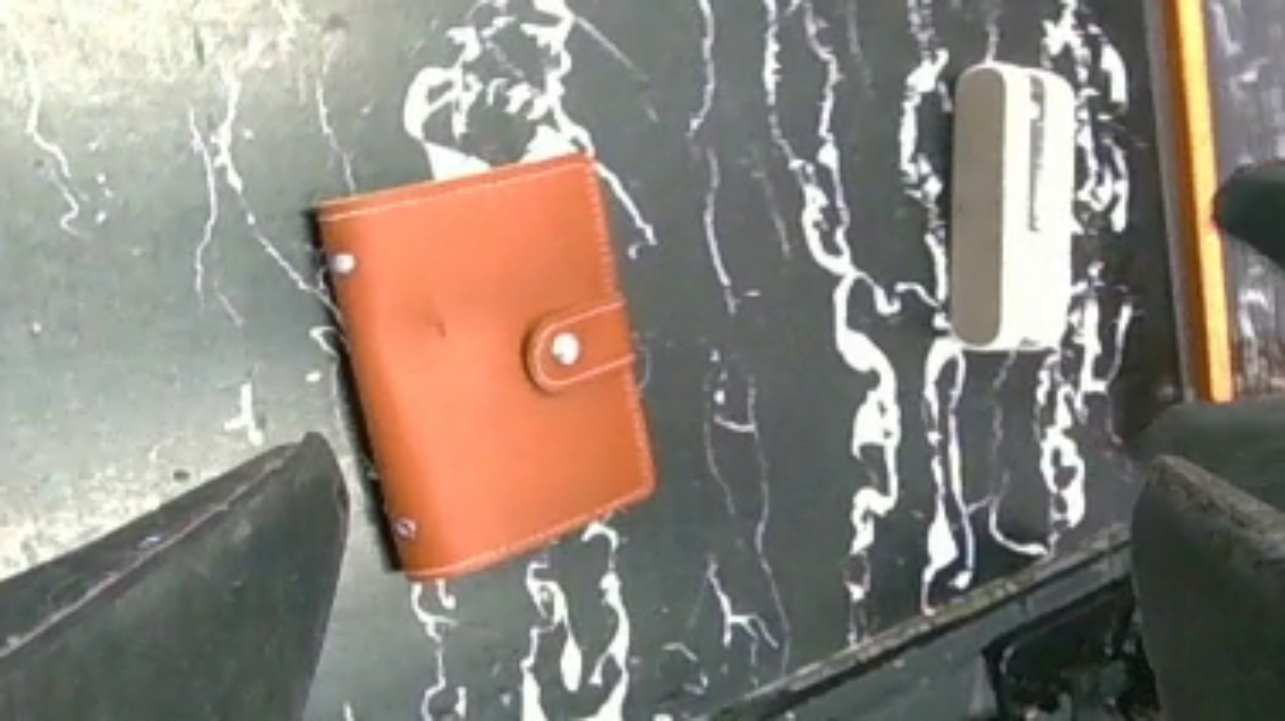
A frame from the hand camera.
**What's the minimum gripper opening that fits around the card holder?**
It's about 0.080 m across.

**What is the distance between the camera and the card holder?**
Somewhere near 0.363 m.

